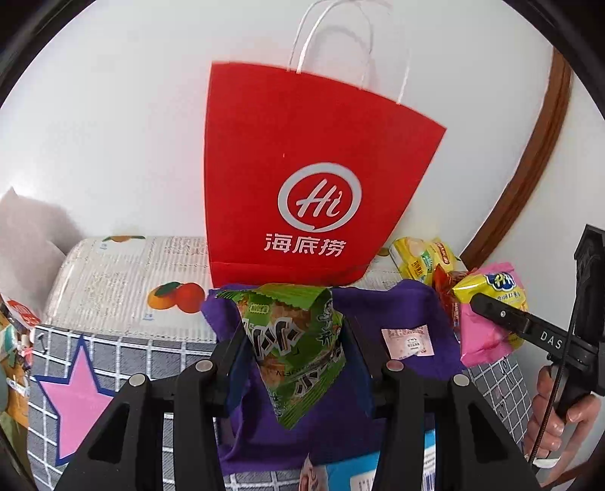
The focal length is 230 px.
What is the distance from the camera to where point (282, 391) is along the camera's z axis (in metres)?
0.095

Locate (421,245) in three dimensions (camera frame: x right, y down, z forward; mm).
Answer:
(234, -31, 398)

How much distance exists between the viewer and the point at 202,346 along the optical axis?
242mm

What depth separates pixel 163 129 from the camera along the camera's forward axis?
229 millimetres

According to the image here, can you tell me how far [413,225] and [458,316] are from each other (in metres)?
0.219

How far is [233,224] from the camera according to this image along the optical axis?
0.762ft

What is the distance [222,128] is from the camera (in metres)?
0.153

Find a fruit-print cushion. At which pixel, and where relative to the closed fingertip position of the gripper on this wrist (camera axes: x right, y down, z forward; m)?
[132,279], offset (-0.239, -0.010, 0.144)

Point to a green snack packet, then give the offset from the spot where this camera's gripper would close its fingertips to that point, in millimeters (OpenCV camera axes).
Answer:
(295,340), offset (-1, -2, -38)

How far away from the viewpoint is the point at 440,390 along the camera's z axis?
63mm

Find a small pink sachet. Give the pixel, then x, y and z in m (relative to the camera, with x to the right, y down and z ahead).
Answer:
(407, 342), at (0.154, 0.114, 0.290)

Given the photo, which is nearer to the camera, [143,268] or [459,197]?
[143,268]

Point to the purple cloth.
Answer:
(397, 314)

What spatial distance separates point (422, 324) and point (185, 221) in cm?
41.1

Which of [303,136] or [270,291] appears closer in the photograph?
[270,291]

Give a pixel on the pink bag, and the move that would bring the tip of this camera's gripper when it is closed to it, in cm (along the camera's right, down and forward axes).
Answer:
(488, 325), offset (17.9, 2.5, 2.7)

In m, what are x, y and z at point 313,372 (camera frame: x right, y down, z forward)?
(0.007, 0.051, 0.099)

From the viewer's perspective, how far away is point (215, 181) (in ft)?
0.623

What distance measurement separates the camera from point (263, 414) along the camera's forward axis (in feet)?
0.673

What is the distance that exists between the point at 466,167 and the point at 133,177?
60.3 cm

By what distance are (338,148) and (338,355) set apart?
0.163 m

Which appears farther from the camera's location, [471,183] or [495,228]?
[495,228]

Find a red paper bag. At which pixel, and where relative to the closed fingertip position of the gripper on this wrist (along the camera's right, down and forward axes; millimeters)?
[314,181], offset (15, -109, 73)
